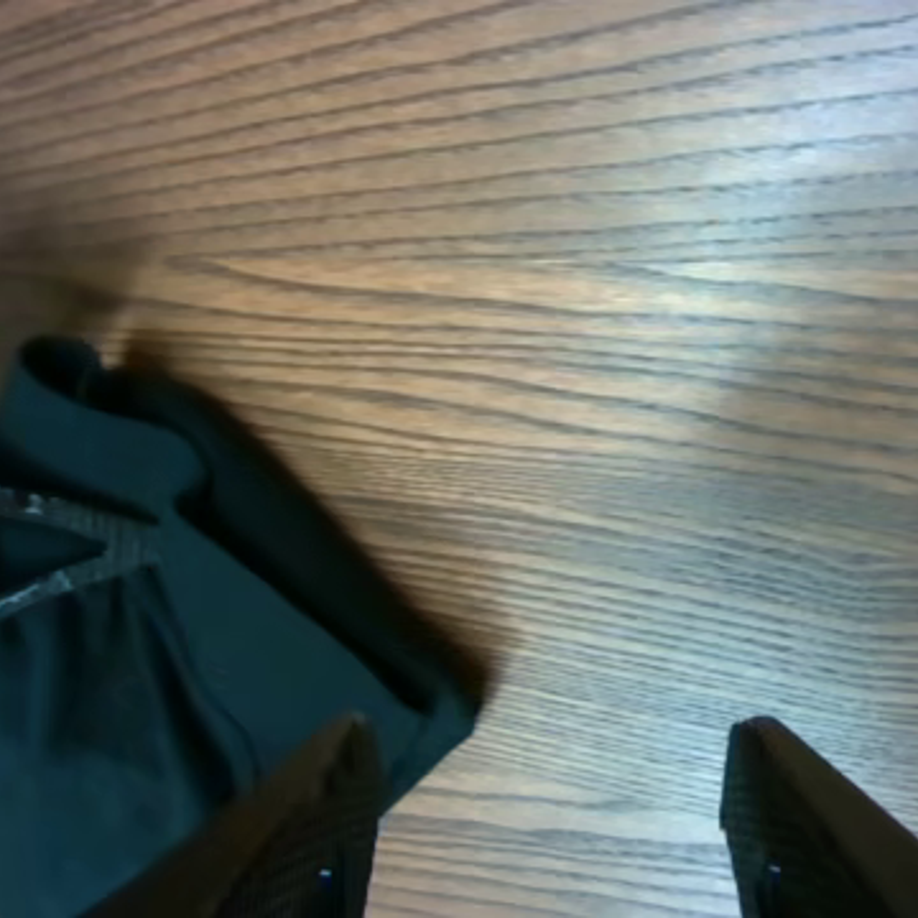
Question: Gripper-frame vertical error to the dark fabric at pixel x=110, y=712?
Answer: down 14.5 centimeters

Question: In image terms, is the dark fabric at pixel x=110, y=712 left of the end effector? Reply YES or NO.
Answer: YES

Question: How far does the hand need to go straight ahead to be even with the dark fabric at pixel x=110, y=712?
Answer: 16.9 centimeters

